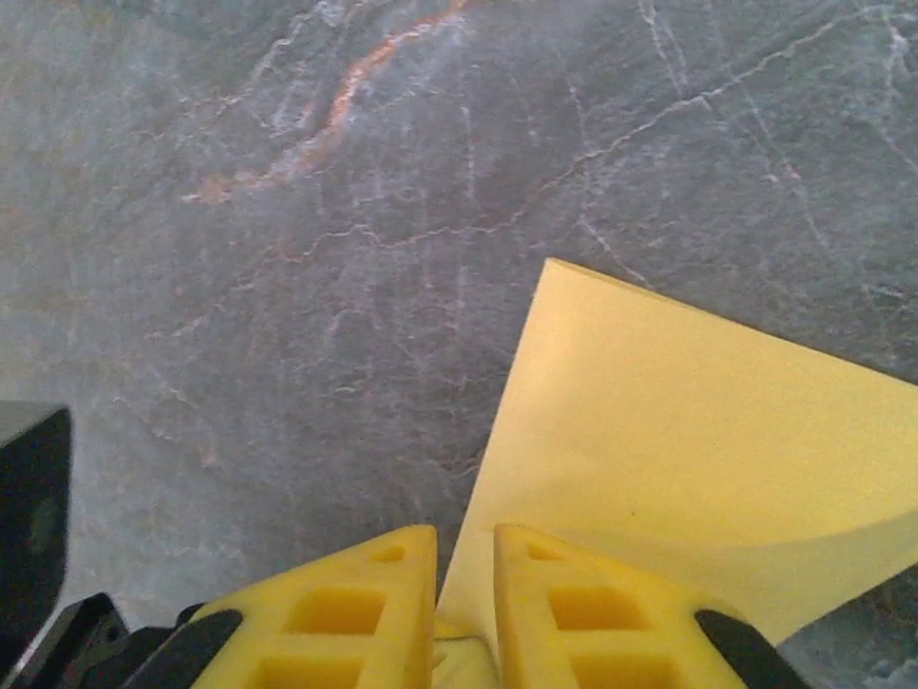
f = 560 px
jaw tip to the yellow paper at [712, 452] distance:
4.6 cm
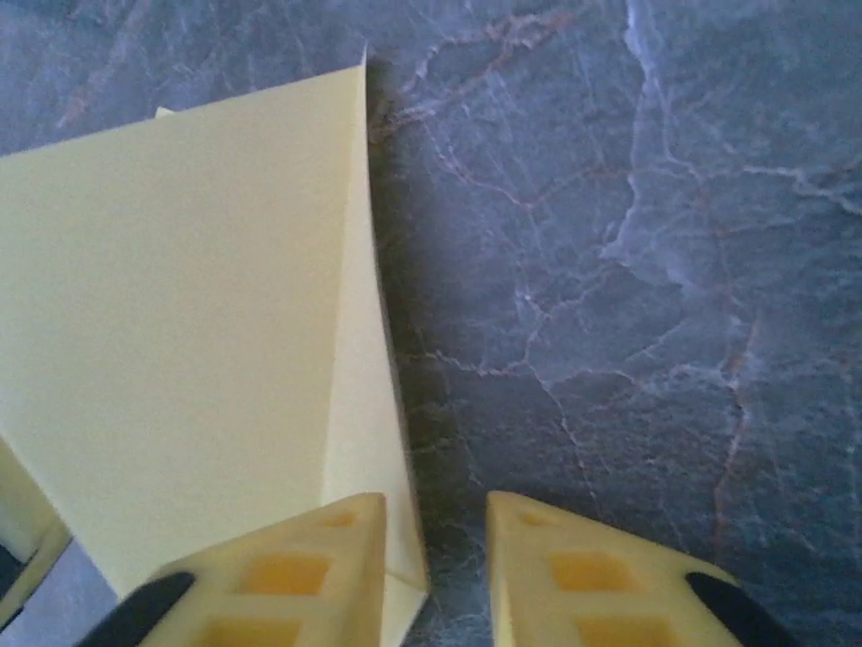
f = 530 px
jaw tip to the paper at [198, 387] distance:
7.4 cm
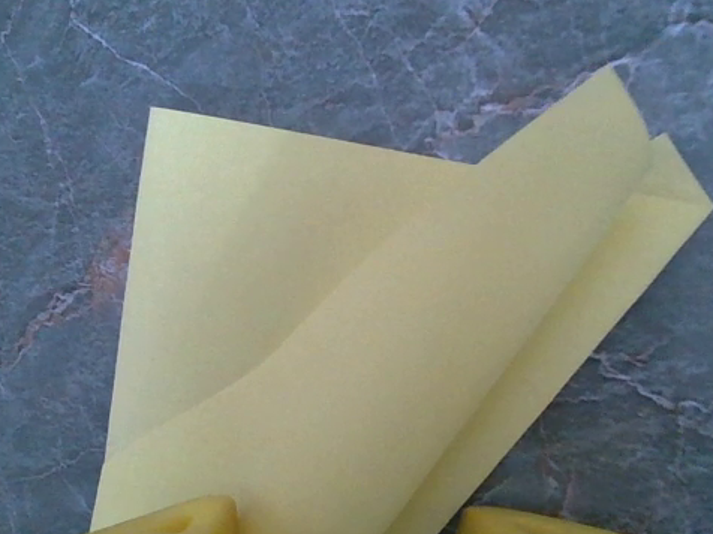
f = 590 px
jaw tip to the paper at [354, 319] distance:
3.3 cm
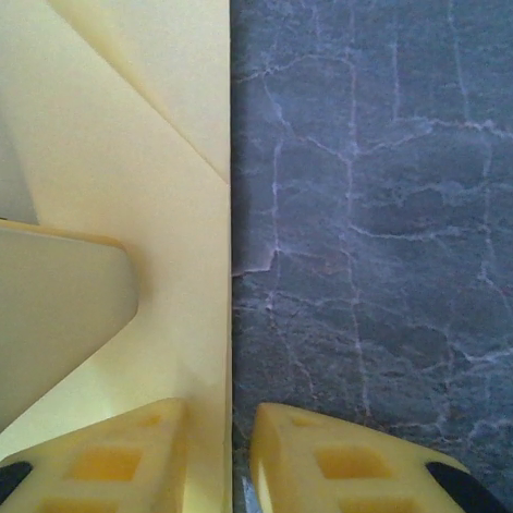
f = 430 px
jaw tip to the yellow sheet at [105, 155] distance:
6.4 cm
